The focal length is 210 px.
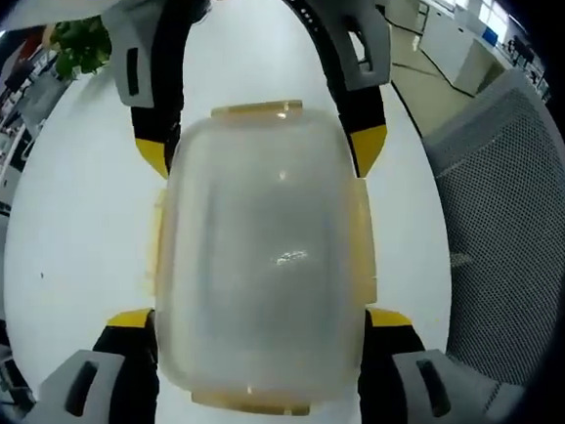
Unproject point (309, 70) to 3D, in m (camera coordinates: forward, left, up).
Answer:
(0.239, -0.041, 0.197)

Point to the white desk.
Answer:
[69,222]

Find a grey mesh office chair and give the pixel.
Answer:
(509,232)

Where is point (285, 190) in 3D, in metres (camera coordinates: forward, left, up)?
(0.143, -0.002, 0.015)

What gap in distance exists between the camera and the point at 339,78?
7.8cm

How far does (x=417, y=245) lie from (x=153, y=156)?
8.73 inches

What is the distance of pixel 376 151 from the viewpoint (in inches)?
4.27

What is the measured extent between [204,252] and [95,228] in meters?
0.201

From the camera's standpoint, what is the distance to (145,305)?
0.510 feet

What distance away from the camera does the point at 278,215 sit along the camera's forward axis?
13.8 cm

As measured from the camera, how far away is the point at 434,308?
13.7 cm

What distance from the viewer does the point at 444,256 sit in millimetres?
152

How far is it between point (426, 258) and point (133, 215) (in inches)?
11.94

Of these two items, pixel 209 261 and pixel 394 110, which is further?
pixel 394 110

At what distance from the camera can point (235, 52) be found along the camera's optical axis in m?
0.274

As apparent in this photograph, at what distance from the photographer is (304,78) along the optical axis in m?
0.233

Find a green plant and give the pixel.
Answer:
[81, 44]

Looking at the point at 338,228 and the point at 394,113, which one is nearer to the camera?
the point at 338,228

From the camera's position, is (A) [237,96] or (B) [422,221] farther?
(A) [237,96]

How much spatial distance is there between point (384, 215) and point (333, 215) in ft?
0.215

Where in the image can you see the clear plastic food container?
[260,261]

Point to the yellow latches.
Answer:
[255,107]
